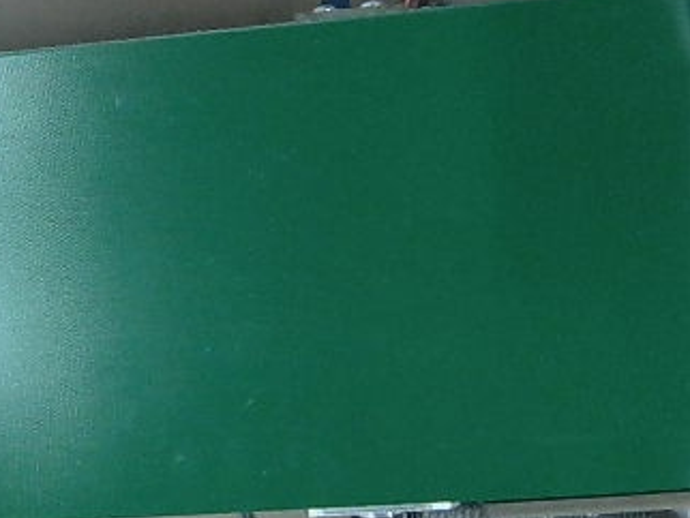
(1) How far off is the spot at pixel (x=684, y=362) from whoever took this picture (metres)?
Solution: 0.308 m.
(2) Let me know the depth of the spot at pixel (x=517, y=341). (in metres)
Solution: 0.307 m.
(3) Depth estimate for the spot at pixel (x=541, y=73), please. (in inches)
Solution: 11.8 in.
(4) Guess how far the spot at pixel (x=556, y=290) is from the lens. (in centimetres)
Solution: 30.7 cm.
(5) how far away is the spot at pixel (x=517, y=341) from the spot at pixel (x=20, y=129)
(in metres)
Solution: 0.165 m.
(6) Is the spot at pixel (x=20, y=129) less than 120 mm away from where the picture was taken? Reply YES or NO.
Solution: NO.
